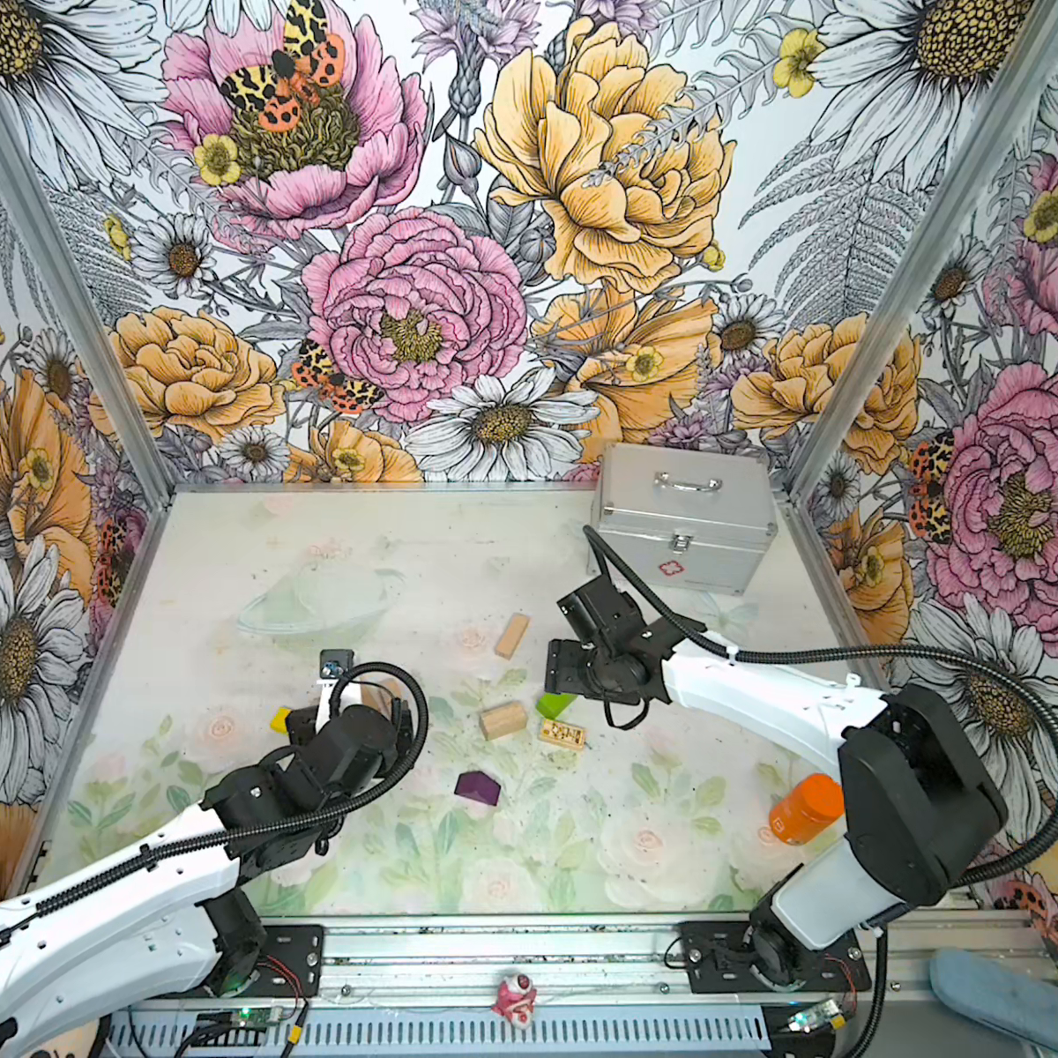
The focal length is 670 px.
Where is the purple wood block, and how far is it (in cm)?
(480, 786), 87.7 cm
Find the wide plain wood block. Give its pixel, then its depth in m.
(499, 718), 0.920 m
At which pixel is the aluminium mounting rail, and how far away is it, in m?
(877, 994), 0.707 m
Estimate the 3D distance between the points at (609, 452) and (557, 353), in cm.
17.7
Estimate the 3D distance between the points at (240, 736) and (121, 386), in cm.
59.7
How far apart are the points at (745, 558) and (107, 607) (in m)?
1.021
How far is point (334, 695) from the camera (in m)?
0.684
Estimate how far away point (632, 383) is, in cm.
110.9
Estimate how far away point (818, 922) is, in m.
0.612
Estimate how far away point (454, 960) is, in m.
0.770
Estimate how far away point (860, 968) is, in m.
0.747
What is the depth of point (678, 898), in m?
0.802
